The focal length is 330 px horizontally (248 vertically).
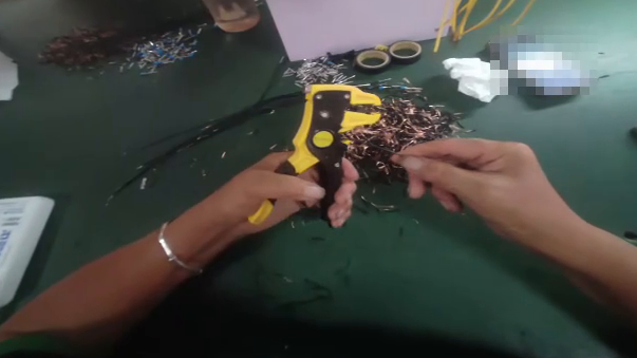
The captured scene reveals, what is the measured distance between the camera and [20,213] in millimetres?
412

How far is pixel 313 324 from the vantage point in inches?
13.87

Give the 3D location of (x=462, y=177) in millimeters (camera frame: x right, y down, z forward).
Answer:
(99, -3, 246)

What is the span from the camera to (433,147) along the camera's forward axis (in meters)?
0.27

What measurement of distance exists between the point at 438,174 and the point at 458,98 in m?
0.22

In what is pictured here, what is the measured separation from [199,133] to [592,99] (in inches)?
19.28

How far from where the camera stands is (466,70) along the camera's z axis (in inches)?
15.56

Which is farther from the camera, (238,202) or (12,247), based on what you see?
(12,247)

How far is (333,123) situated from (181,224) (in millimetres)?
180

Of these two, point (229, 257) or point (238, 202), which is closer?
point (238, 202)

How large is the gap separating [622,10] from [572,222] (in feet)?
1.55

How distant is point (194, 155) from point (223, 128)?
0.200 ft

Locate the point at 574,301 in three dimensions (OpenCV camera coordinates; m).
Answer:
(0.208, 0.126, 0.333)

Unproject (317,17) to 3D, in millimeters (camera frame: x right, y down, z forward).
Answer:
(0, -266, 374)

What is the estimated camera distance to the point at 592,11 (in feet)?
1.45

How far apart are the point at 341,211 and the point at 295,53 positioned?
31.0cm

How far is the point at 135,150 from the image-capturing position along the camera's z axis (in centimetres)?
45.4

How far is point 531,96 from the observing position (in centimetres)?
40.4

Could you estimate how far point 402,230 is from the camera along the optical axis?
37.0 centimetres

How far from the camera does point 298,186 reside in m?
0.28
